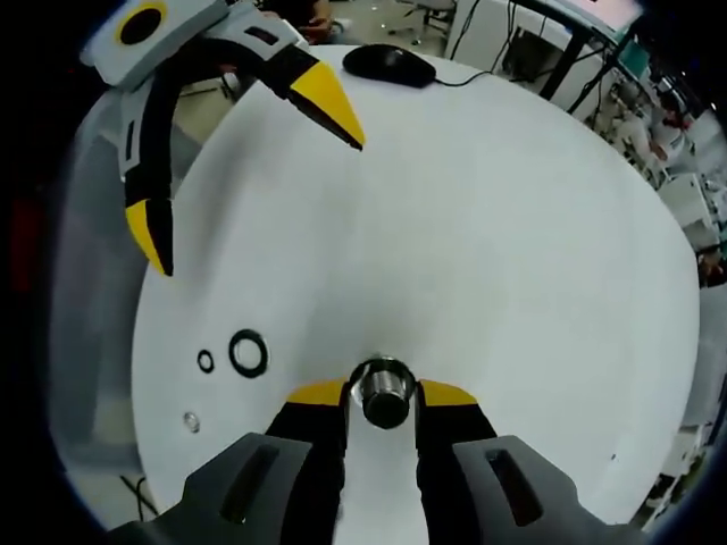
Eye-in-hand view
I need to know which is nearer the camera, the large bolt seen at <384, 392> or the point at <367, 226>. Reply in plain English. Between the large bolt seen at <384, 392> and the point at <367, 226>, the lens is nearest to the large bolt seen at <384, 392>.
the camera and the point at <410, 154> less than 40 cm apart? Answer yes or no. Yes
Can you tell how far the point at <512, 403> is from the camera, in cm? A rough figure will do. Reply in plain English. In camera coordinates, the point at <512, 403> has a depth of 14 cm.
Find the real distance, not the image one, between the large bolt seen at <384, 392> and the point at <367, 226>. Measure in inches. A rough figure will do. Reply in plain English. The straight-line distance between the large bolt seen at <384, 392> and the point at <367, 226> is 5 in.
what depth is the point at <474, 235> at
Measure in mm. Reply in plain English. The range from the camera to the point at <474, 235> is 166 mm.
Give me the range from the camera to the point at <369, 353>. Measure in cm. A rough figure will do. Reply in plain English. The point at <369, 353> sits 15 cm from the camera.
